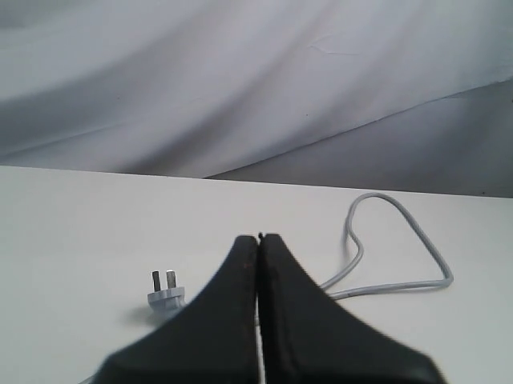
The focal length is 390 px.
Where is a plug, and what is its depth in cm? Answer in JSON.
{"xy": [166, 303], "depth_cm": 38.6}
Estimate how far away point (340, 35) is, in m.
0.88
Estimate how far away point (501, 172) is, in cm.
105.5
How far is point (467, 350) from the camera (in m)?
0.39
